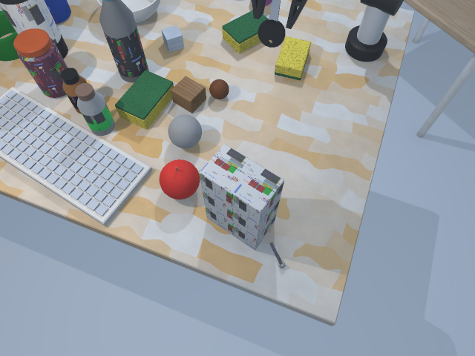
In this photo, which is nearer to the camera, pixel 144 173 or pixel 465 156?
pixel 144 173

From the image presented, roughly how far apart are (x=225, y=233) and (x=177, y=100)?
292mm

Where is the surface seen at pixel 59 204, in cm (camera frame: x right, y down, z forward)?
(-31.3, 4.6, 66.9)

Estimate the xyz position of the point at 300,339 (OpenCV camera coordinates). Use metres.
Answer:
(0.193, 0.497, 1.173)

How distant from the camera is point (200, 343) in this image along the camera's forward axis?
1.167m

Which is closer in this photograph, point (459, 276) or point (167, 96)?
point (167, 96)

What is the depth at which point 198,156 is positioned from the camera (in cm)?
71.5

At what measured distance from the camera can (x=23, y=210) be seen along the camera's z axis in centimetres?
137.4

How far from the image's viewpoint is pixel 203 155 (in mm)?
717

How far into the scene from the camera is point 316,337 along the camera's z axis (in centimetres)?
117.6

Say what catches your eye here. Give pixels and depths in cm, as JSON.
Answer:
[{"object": "jar", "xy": [41, 60], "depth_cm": 69.0}, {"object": "block", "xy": [173, 38], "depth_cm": 81.5}]

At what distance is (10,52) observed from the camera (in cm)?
81.2

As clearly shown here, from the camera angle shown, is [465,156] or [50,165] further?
[465,156]

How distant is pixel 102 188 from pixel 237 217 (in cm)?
26.3

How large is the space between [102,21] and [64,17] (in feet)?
0.881

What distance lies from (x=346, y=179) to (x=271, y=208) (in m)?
0.217

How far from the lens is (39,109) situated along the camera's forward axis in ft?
2.447

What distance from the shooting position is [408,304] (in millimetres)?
1223
